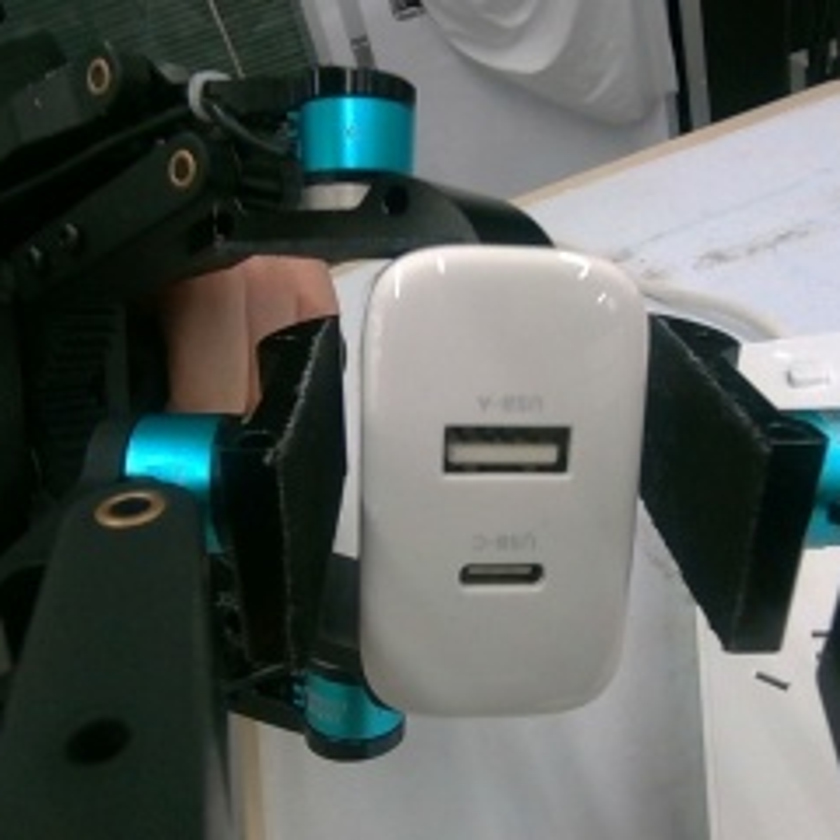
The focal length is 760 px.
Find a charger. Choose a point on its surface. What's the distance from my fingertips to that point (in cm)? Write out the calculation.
Where the fingertips would meet: pixel (489, 463), depth ≈ 11.2 cm
Charger: pixel (505, 327), depth ≈ 8.7 cm
Ahead = object depth - fingertip depth = 8.7 - 11.2 = -2.5 cm
Right of the fingertips ≈ 0.0 cm
Down from the fingertips ≈ -1.7 cm
Straight-line distance = √(ahead² + right² + down²) = √((-2.5)² + 0.0² + (-1.7)²) = 3.0 cm
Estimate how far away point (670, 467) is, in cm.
9.6
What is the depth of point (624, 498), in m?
0.093
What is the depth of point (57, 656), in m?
0.051
